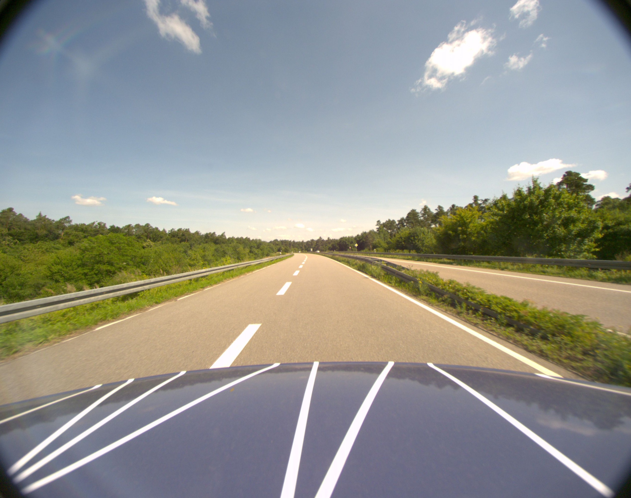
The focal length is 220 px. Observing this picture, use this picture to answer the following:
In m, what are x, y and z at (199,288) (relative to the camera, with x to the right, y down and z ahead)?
(-5.11, 1.63, 9.69)

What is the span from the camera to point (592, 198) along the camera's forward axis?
4438 centimetres

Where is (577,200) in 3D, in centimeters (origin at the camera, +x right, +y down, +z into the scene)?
(1676, -327, 1424)

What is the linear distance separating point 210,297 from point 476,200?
87226 millimetres

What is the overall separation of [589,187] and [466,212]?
48766mm

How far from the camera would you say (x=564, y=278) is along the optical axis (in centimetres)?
911

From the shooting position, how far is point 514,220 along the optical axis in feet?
50.0

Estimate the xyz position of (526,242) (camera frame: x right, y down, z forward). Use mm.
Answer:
(14182, -637, 15000)

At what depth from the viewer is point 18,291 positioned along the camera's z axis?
23327mm

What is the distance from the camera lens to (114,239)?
120 ft

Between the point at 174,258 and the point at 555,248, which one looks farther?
the point at 174,258

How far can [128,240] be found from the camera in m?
38.8

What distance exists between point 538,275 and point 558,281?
1.46 metres

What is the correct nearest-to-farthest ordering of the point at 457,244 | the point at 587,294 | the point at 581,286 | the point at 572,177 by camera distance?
the point at 587,294 < the point at 581,286 < the point at 457,244 < the point at 572,177

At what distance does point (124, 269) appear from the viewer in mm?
36255

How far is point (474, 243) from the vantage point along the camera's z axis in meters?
19.7

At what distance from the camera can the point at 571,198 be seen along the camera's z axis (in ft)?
48.4

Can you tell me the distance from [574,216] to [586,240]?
166cm

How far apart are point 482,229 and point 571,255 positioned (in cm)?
719

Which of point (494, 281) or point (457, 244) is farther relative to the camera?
point (457, 244)

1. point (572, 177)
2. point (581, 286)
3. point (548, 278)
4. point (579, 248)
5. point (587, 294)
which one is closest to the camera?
point (587, 294)

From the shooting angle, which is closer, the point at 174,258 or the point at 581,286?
the point at 581,286

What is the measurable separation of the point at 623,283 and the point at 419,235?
2239 inches
